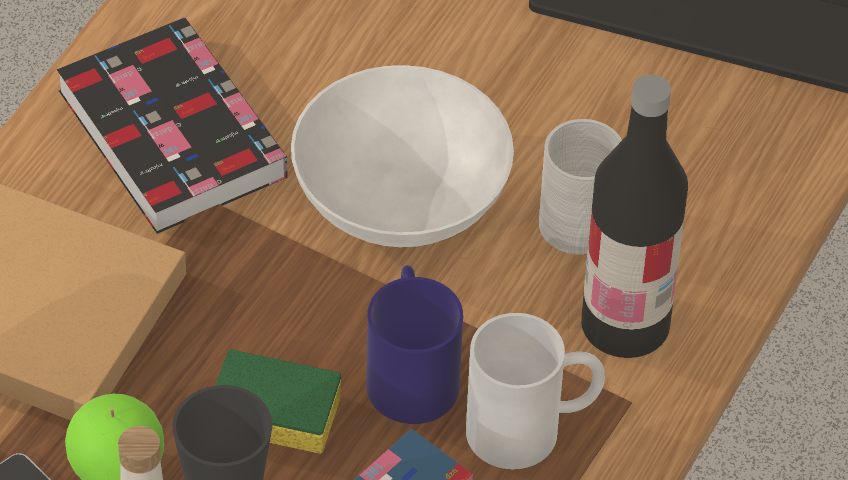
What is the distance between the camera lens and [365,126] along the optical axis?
9.877 ft

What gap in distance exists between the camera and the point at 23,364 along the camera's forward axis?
282.2 cm

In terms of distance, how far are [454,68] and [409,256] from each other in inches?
8.74

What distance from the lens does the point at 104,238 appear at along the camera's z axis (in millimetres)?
2908

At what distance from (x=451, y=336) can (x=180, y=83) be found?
0.41 meters

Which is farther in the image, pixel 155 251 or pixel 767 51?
pixel 767 51

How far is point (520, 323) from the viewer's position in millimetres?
2771

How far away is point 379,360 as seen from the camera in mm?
2784

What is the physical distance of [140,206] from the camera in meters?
2.97

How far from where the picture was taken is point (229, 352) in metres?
2.83

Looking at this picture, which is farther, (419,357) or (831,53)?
(831,53)

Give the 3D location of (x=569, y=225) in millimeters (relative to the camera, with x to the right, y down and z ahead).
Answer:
(125, -12, 2923)

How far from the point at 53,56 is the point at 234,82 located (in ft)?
3.86

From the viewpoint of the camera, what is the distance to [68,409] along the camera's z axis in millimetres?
2814

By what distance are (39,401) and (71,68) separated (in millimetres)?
355

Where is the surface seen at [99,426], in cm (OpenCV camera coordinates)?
(-26.0, 15.0, 273.4)

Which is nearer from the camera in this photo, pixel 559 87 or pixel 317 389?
pixel 317 389
